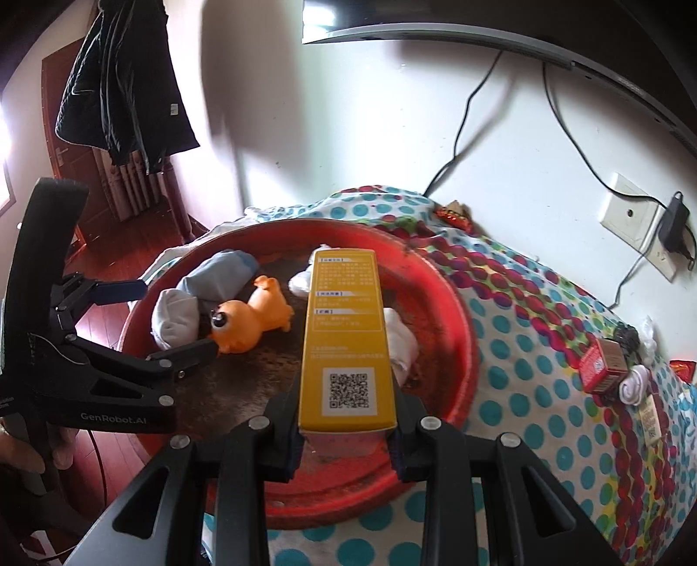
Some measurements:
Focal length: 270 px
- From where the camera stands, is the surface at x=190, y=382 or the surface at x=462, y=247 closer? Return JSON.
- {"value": "surface at x=190, y=382"}
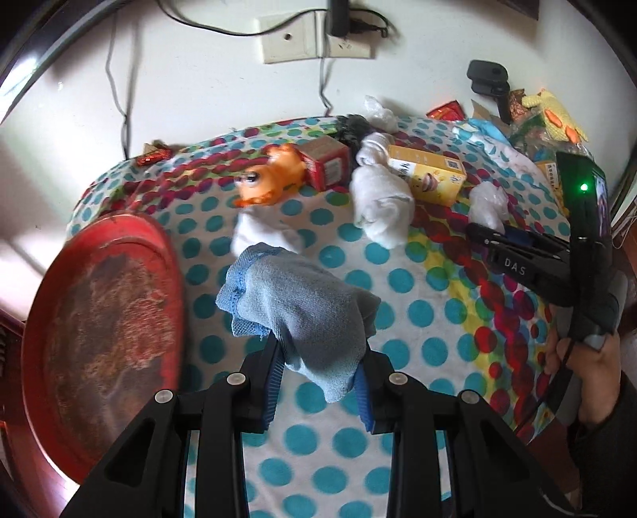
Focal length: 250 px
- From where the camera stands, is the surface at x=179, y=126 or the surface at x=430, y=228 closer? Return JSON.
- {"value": "surface at x=430, y=228"}
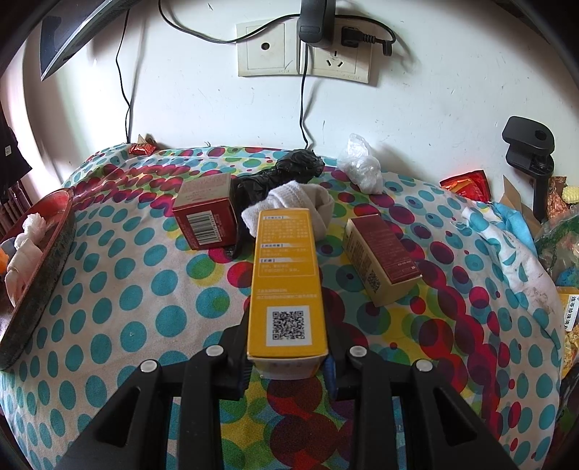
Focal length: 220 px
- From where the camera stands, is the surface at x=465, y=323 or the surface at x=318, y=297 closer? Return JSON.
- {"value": "surface at x=318, y=297"}
